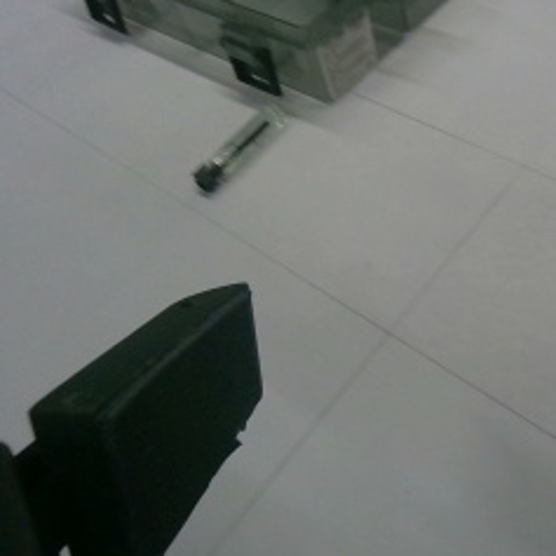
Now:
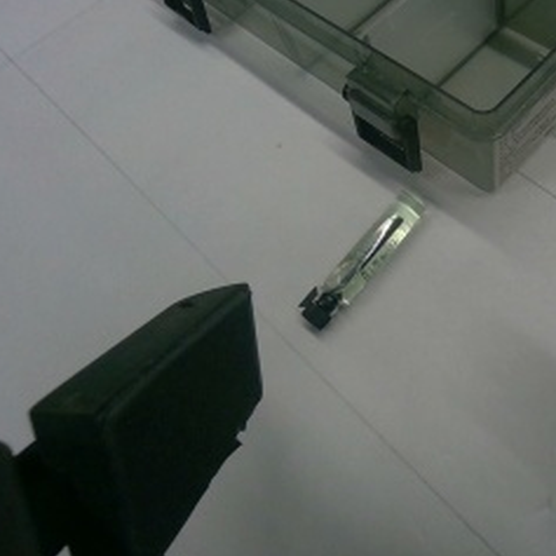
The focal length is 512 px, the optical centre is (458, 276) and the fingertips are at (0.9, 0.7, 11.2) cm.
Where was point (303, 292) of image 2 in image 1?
[194, 166]
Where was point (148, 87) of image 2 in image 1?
[79, 73]
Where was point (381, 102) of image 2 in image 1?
[242, 38]
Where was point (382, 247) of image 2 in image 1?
[255, 138]
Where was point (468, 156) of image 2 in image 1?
[311, 77]
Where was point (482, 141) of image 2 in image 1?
[308, 50]
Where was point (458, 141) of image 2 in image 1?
[302, 66]
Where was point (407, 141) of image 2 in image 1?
[264, 66]
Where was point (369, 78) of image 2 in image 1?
[233, 24]
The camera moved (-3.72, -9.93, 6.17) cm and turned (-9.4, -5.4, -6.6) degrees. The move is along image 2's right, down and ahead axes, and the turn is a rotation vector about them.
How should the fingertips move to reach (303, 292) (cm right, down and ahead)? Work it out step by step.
Same point in image 1: (194, 166)
Lens distortion: small
With the camera's turn undone = (194, 166) rotated by (9.4, 5.4, 6.6) degrees = (259, 53)
Parallax in y = 53 - 292 = -239 px
Pixels from centre = 53 - 276 = -223 px
Depth = (focal length * move down - pixels from centre * move ahead) / parallax = (512 * (-9.93) - (-223) * 6.17) / (-239) = (-5084.16 - (-1375.91)) / (-239) = -3708.25 / (-239) = 15.5 cm
Right of the camera = (x - centre x) * depth / focal length = (303 - 458) * 15.5 / 512 = -4.7 cm
Down from the camera = (y - centre y) * depth / focal length = (292 - 276) * 15.5 / 512 = 0.5 cm
From the fingertips = (right, down, depth) - fingertips = (-4.7, 0.5, 15.5) - (0.9, 0.7, 11.2) = (-5.6, -0.2, 4.3) cm
Is that point where the fingertips would close? no
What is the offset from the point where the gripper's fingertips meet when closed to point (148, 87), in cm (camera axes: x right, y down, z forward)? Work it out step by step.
Same point in image 1: (79, 73)
Lens distortion: small
With the camera's turn undone = (79, 73) rotated by (9.4, 5.4, 6.6) degrees = (151, -57)
Parallax in y = -57 - 87 = -144 px
Pixels from centre = -57 - 276 = -333 px
Depth = (focal length * move down - pixels from centre * move ahead) / parallax = (512 * (-9.93) - (-333) * 6.17) / (-144) = (-5084.16 - (-2054.61)) / (-144) = -3029.55 / (-144) = 21.0 cm
Right of the camera ≈ -12.9 cm
Down from the camera ≈ -7.8 cm
From the fingertips = (right, down, depth) - fingertips = (-12.9, -7.8, 21.0) - (0.9, 0.7, 11.2) = (-13.8, -8.5, 9.8) cm
Is that point where the fingertips would close? no
